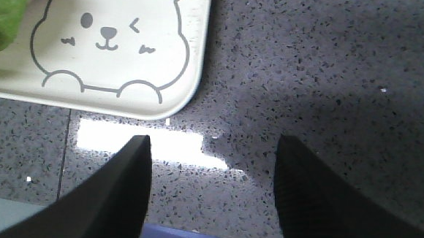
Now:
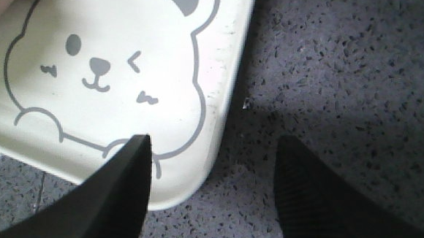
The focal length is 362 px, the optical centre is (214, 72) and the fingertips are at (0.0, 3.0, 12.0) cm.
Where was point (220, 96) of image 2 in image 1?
[198, 39]
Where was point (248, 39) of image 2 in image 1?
[213, 1]
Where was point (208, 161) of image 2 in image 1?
[194, 83]
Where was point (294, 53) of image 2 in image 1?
[243, 6]
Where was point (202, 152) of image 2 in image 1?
[189, 78]
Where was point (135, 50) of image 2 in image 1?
[134, 18]
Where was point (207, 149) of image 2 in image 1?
[193, 75]
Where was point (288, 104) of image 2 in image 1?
[243, 39]
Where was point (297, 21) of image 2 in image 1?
out of view
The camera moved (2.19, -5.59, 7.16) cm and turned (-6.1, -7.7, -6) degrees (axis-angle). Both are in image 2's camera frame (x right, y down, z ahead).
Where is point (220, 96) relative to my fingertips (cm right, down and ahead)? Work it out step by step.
In image 1: (198, 39)
Lens distortion: small
With the camera's turn undone = (198, 39) rotated by (6.1, 7.7, 6) degrees = (253, 0)
Parallax in y = 0 − 96 = -96 px
Pixels from centre = 0 − 72 = -72 px
Depth = (focal length × move down − pixels from centre × move ahead) / parallax = (362 × (-5.59) − (-72) × 7.16) / (-96) = (-2023.58 − (-515.52)) / (-96) = -1508.06 / (-96) = 15.7 cm
Right of the camera = (x − centre x) × depth / focal length = (220 − 214) × 15.7 / 362 = 0.3 cm
Down from the camera = (y − centre y) × depth / focal length = (96 − 72) × 15.7 / 362 = 1.0 cm
From the fingertips = (right, down, depth) − fingertips = (0.3, 1.0, 15.7) − (0.0, 3.0, 12.0) = (0.3, -2.0, 3.7) cm
Between the fingers? no
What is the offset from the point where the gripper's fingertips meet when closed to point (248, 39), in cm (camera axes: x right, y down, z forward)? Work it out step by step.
In image 1: (213, 1)
Lens distortion: small
With the camera's turn undone = (213, 1) rotated by (6.1, 7.7, 6) degrees = (272, -38)
Parallax in y = -38 − 39 = -77 px
Pixels from centre = -38 − 72 = -110 px
Depth = (focal length × move down − pixels from centre × move ahead) / parallax = (362 × (-5.59) − (-110) × 7.16) / (-77) = (-2023.58 − (-787.6)) / (-77) = -1235.98 / (-77) = 16.1 cm
Right of the camera = (x − centre x) × depth / focal length = (248 − 214) × 16.1 / 362 = 1.5 cm
Down from the camera = (y − centre y) × depth / focal length = (39 − 72) × 16.1 / 362 = -1.5 cm
From the fingertips = (right, down, depth) − fingertips = (1.5, -1.5, 16.1) − (0.0, 3.0, 12.0) = (1.5, -4.5, 4.1) cm
Between the fingers? no
